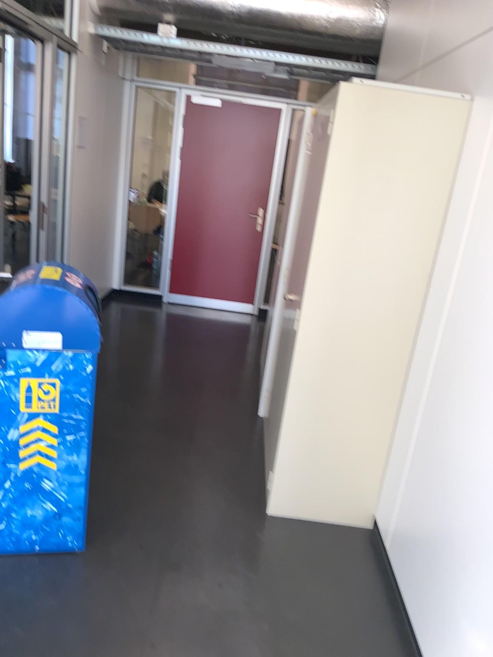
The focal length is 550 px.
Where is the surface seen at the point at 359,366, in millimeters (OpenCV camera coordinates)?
(487, 176, 2381)

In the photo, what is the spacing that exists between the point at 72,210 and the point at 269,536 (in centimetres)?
298

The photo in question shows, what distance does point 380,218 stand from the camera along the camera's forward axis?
86.5 inches

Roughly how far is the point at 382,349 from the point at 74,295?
4.22ft

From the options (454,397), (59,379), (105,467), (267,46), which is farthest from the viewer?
(267,46)

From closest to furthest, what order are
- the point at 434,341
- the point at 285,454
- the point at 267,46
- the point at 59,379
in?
the point at 59,379 < the point at 434,341 < the point at 285,454 < the point at 267,46

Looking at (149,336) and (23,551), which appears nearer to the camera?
(23,551)

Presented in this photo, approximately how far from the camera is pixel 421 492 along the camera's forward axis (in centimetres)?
201

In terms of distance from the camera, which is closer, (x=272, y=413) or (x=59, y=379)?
(x=59, y=379)

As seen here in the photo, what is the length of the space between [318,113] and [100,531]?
2022mm

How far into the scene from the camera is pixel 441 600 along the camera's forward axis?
1.72 metres

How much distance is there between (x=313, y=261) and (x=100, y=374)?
213 centimetres

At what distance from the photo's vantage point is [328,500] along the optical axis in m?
2.58

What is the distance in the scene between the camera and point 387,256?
7.36 ft

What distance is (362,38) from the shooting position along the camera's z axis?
155 inches

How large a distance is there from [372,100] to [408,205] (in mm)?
424

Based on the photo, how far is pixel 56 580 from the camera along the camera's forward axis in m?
2.03

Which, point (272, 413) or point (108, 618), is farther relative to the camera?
point (272, 413)

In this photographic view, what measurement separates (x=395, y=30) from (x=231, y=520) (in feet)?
9.79

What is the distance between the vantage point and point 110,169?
191 inches

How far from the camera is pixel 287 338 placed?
8.30 feet

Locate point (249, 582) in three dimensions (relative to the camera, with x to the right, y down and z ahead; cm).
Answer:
(1, 100, 214)

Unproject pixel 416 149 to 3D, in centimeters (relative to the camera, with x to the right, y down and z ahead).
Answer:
(65, -69, 212)
